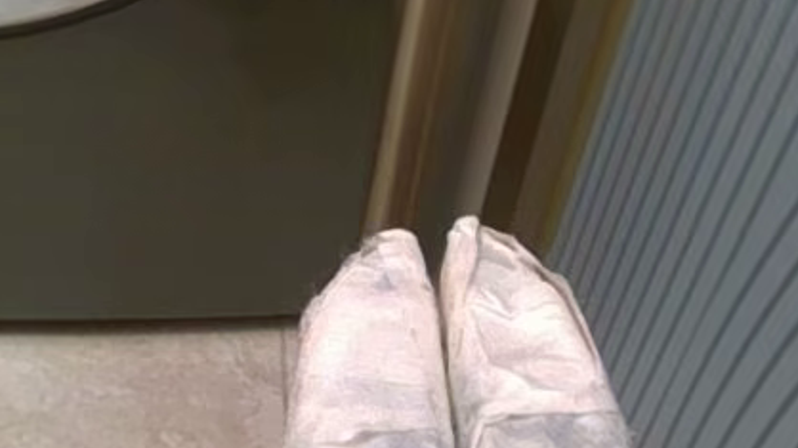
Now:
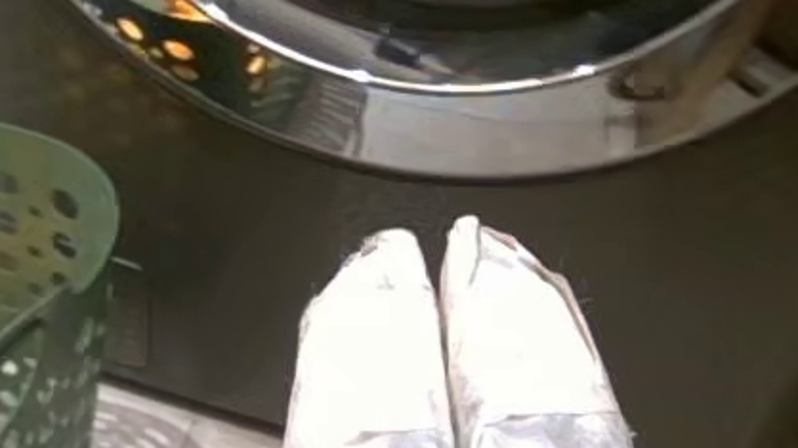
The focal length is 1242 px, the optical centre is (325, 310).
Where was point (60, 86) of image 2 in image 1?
out of view
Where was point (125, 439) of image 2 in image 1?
out of view
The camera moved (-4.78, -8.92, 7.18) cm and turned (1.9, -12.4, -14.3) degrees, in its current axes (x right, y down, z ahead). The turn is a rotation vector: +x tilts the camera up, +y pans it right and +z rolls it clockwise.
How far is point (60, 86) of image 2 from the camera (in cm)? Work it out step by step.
Match in image 1: out of view, so can't triangulate
Depth by eye ≈ 74.5 cm
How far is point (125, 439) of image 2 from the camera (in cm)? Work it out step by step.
Match in image 1: out of view, so can't triangulate
Depth by eye ≈ 89.7 cm
